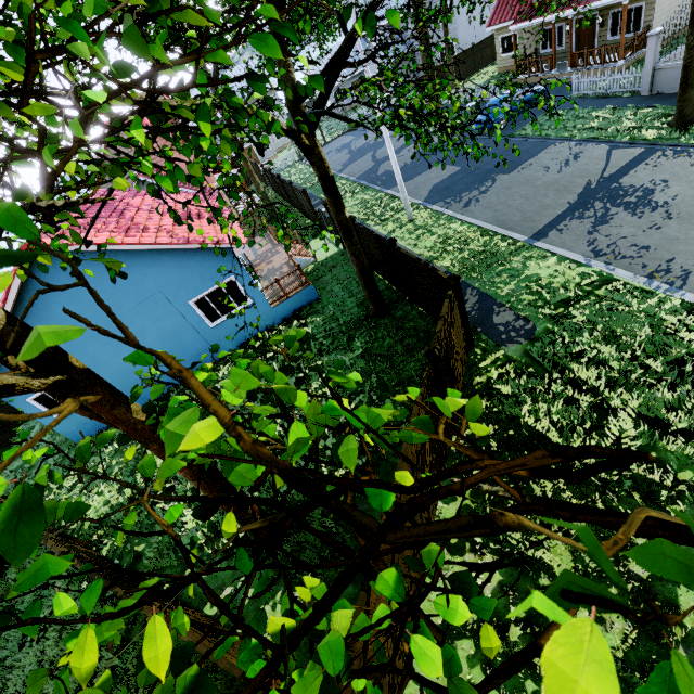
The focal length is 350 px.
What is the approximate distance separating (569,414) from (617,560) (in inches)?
110

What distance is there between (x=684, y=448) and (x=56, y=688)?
901 centimetres

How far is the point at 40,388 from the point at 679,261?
1420 cm

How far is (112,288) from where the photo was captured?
12188 millimetres

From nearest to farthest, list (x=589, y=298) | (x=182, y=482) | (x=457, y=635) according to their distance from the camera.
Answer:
(x=457, y=635), (x=589, y=298), (x=182, y=482)

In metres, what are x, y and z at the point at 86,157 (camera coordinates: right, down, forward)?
(-1.66, -1.20, 2.21)

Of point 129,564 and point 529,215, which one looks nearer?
point 129,564

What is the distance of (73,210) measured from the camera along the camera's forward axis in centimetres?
224

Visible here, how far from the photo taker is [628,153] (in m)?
14.1

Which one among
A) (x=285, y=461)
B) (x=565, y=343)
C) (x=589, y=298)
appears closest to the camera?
(x=285, y=461)

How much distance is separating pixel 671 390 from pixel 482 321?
4683 mm

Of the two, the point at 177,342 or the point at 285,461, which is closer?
the point at 285,461

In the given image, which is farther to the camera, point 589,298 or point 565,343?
point 589,298

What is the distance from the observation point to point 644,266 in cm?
991

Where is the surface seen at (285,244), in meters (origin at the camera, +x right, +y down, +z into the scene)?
(-0.90, -1.51, 5.12)

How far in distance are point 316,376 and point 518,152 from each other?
8.17 m

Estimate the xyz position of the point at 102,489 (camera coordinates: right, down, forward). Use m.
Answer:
(-8.49, 4.95, 12.05)

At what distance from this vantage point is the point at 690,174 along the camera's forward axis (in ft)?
38.7

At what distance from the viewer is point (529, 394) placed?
834 cm

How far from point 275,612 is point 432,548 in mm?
8057

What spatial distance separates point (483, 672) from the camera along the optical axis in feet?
17.9

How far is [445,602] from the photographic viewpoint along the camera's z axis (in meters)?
1.00

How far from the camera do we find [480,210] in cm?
1556
